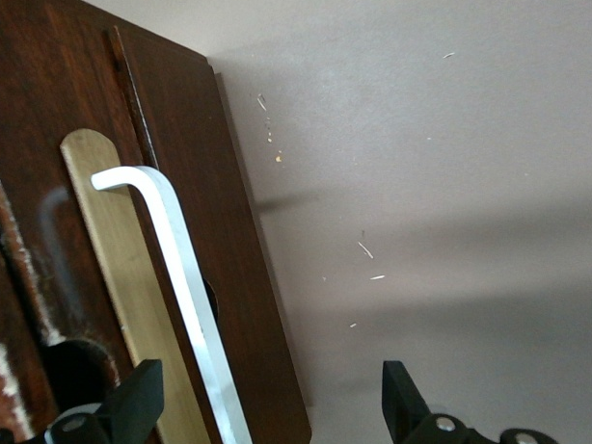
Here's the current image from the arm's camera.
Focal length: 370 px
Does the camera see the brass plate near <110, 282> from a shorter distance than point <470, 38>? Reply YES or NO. YES.
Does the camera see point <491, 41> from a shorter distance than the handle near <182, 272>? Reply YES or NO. NO.
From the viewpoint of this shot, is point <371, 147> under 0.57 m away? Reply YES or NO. YES.
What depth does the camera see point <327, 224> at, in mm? 300 mm.
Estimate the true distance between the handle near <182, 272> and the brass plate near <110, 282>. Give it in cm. 3.1 cm.
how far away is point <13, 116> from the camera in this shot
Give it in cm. 13.8 cm.
